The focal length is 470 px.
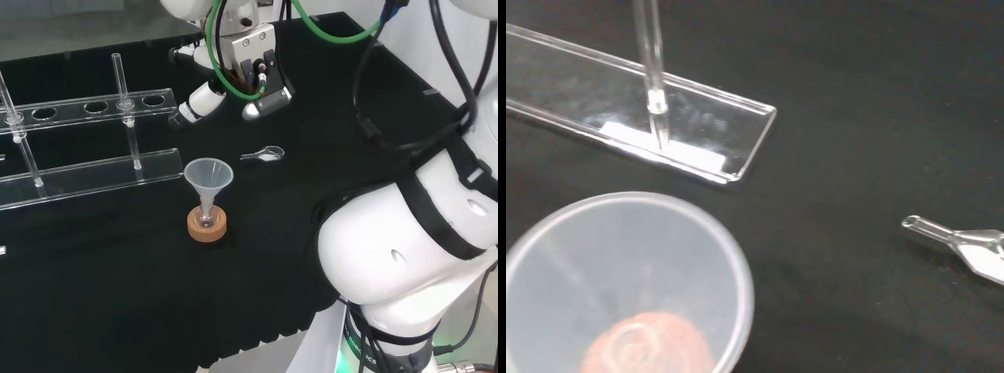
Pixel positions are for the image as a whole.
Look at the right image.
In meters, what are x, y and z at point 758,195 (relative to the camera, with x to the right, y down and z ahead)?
(0.001, 0.007, 0.387)

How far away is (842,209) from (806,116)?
0.352ft

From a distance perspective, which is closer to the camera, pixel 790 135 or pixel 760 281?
pixel 760 281

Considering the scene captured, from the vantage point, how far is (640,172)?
1.294 feet

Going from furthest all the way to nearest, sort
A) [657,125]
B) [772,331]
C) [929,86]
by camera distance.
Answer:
[929,86] > [657,125] > [772,331]

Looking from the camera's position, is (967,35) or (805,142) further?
(967,35)

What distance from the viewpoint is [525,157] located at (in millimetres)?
397

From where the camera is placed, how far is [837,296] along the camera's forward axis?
0.34 m

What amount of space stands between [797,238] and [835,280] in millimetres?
43

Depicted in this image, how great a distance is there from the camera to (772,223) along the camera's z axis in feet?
1.22

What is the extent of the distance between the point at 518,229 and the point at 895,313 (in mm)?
281

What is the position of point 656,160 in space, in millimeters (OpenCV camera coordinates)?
(-85, -23, 402)

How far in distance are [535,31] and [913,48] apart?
0.40 meters

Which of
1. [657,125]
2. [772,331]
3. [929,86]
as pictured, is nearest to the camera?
[772,331]

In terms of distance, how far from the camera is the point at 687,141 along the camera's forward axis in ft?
1.37

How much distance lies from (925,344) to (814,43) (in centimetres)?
32.6

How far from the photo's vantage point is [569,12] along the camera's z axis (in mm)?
519

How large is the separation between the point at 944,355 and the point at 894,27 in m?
0.37

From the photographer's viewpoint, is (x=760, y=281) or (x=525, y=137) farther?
(x=525, y=137)

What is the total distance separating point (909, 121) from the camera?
44.8 cm

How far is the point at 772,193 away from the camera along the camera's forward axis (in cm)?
38.9

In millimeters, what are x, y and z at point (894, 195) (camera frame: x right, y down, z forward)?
(114, 7, 395)

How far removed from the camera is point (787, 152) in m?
0.42
